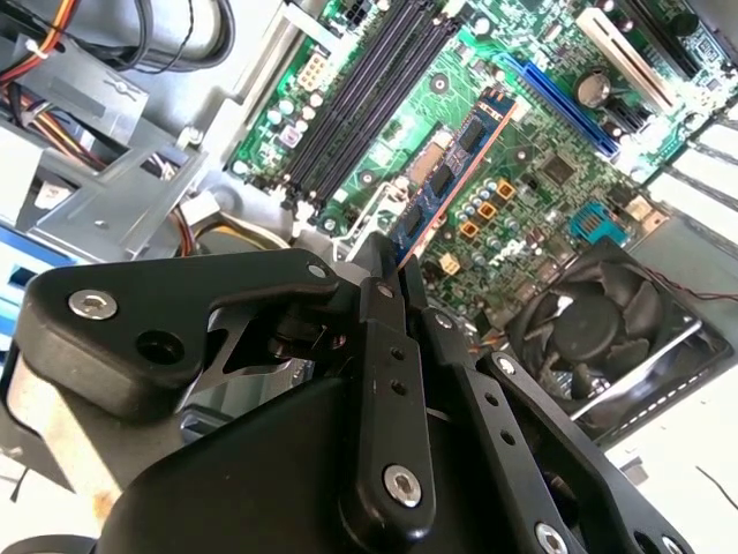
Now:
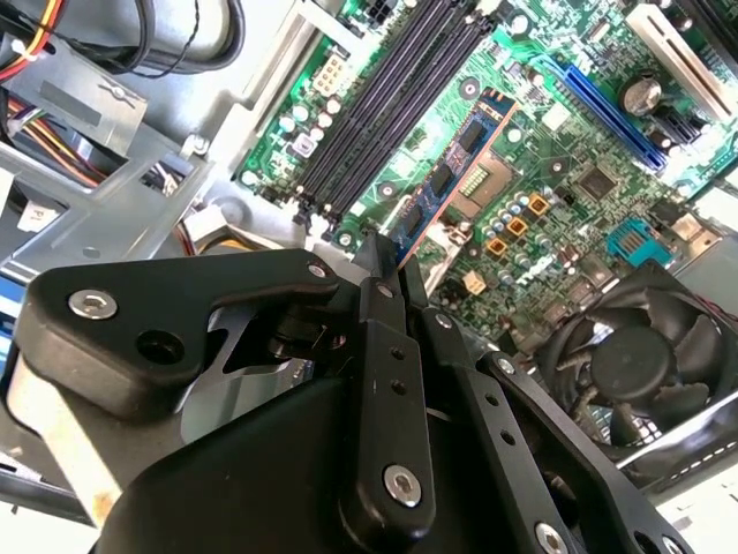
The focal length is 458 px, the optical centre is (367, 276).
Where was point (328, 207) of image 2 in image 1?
[313, 193]
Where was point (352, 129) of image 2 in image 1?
[333, 122]
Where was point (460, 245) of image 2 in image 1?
[436, 228]
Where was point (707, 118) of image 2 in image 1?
[653, 110]
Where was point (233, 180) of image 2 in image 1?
[225, 170]
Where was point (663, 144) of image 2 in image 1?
[614, 133]
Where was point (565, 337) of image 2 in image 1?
[532, 310]
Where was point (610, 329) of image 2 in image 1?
[571, 300]
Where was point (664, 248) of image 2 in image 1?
[620, 228]
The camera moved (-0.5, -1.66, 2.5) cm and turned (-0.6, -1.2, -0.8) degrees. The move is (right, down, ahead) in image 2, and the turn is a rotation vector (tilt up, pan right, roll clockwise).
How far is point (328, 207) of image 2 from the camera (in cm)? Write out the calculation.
Same point in image 1: (313, 193)
Lens distortion: small
With the camera's turn undone = (313, 193) rotated by (0.6, 1.2, 0.8) degrees = (324, 188)
Shift in y = 188 − 207 = -19 px
Pixels from centre = 188 − 276 = -88 px
Depth = (focal length × move down − pixels from centre × move ahead) ÷ shift = (458 × (-1.66) − (-88) × 2.5) ÷ (-19) = (-760.28 − (-220)) ÷ (-19) = -540.28 ÷ (-19) = 28.4 cm
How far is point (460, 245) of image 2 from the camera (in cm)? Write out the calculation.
Same point in image 1: (436, 228)
Lens distortion: small
With the camera's turn undone = (436, 228) rotated by (0.6, 1.2, 0.8) degrees = (447, 224)
Shift in y = 224 − 245 = -21 px
Pixels from centre = 224 − 276 = -52 px
Depth = (focal length × move down − pixels from centre × move ahead) ÷ shift = (458 × (-1.66) − (-52) × 2.5) ÷ (-21) = (-760.28 − (-130)) ÷ (-21) = -630.28 ÷ (-21) = 30.0 cm
